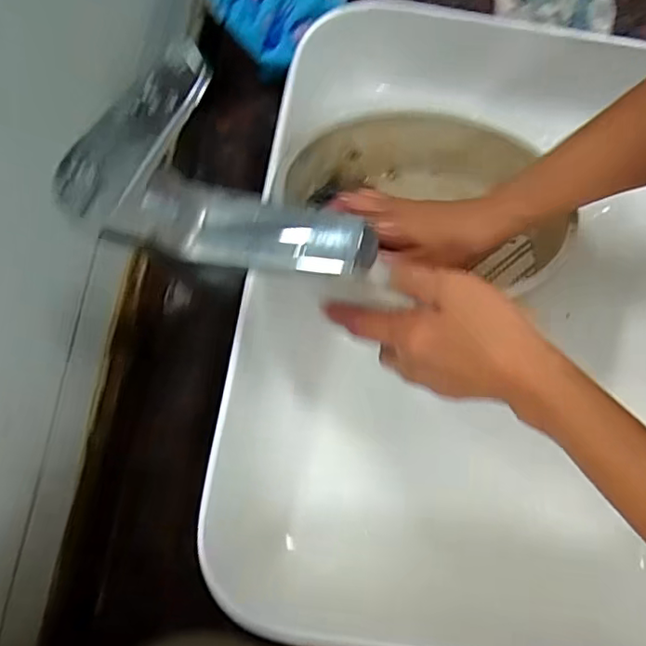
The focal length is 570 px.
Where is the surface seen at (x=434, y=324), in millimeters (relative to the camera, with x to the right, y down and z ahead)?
(70, 1, 344)

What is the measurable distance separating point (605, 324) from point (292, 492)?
1.100ft

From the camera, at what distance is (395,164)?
0.536 m

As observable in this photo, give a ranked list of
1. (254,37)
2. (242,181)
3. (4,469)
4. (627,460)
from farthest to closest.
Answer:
(242,181), (254,37), (4,469), (627,460)

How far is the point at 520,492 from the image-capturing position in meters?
0.482

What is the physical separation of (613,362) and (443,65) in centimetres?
32.5

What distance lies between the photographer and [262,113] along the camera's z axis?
612mm

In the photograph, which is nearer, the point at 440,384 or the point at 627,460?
the point at 627,460

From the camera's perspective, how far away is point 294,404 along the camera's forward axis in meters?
0.513

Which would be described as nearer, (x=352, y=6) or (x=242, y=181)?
(x=352, y=6)

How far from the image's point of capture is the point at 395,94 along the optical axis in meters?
0.531

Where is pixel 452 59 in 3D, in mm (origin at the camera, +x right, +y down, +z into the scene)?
(115, -233, 492)

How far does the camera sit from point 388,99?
0.538m

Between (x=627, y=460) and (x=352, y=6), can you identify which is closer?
(x=627, y=460)

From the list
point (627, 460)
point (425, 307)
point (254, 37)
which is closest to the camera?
point (627, 460)

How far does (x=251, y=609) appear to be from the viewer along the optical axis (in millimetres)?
397

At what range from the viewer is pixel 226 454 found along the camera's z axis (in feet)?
1.633

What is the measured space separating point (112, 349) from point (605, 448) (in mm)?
397

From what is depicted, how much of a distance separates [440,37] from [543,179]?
169mm

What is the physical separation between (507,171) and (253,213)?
296mm

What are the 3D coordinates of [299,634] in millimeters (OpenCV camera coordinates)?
(-14, 213, 391)

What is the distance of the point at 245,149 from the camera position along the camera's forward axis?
0.616 m

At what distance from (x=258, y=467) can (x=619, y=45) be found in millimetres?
473
